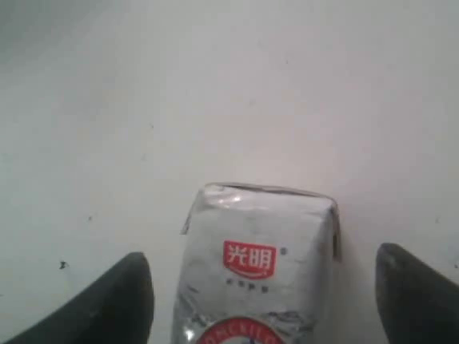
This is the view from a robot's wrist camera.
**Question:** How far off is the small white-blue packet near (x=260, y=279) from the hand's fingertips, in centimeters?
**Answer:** 0.3 cm

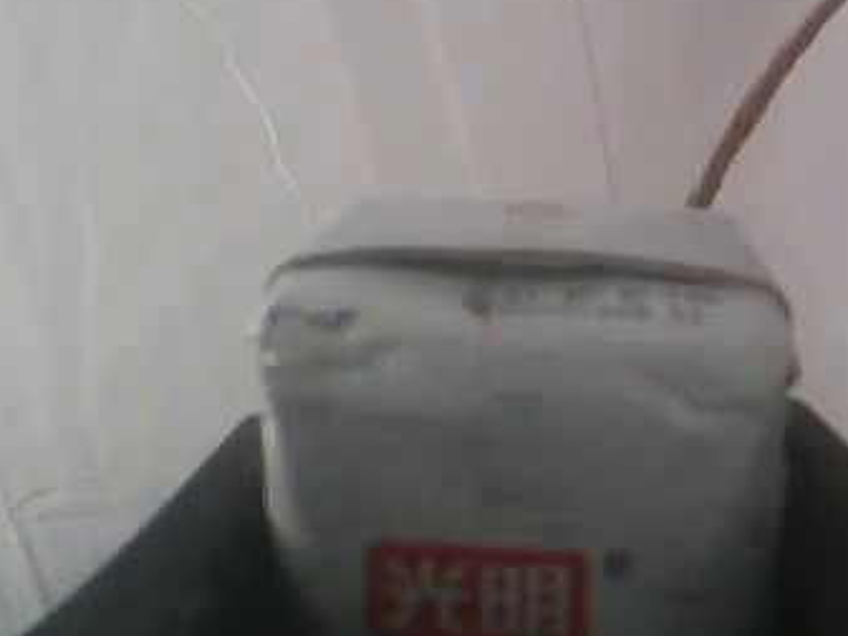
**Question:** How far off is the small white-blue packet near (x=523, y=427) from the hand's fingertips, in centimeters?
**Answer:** 3.4 cm

